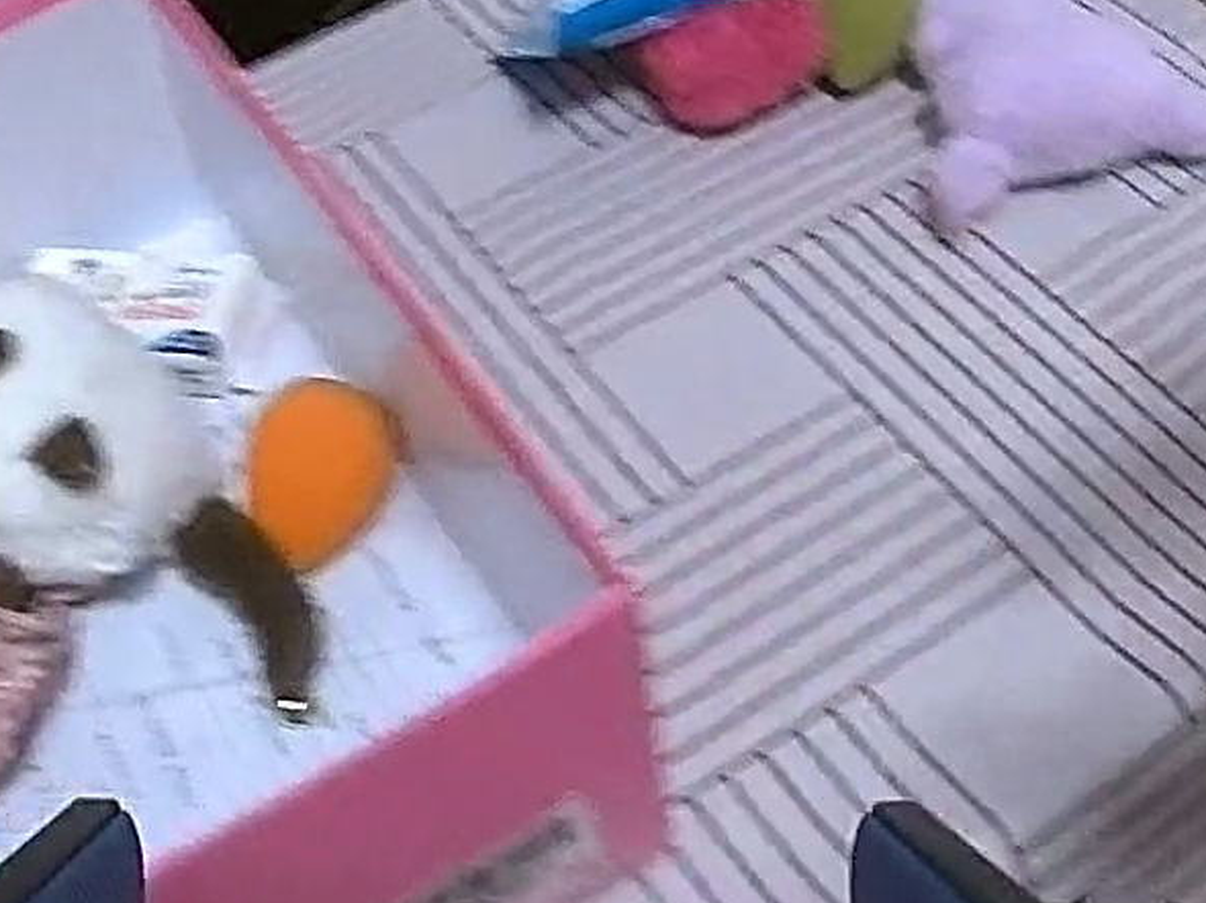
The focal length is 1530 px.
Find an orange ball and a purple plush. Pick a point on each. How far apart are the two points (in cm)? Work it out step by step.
Orange ball: at (321, 452), depth ≈ 39.5 cm
Purple plush: at (1049, 92), depth ≈ 43.4 cm
Gap in the image plane ≈ 24.1 cm
Depth gap = 43.4 - 39.5 = 3.9 cm
Total distance = sqrt(gap in the image plane^2 + depth gap^2) = sqrt(24.1^2 + 3.9^2) = 24.4 cm
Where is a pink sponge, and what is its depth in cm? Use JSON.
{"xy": [743, 56], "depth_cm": 47.6}
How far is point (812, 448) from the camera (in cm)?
40.7
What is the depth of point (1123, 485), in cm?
38.1
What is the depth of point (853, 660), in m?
0.36
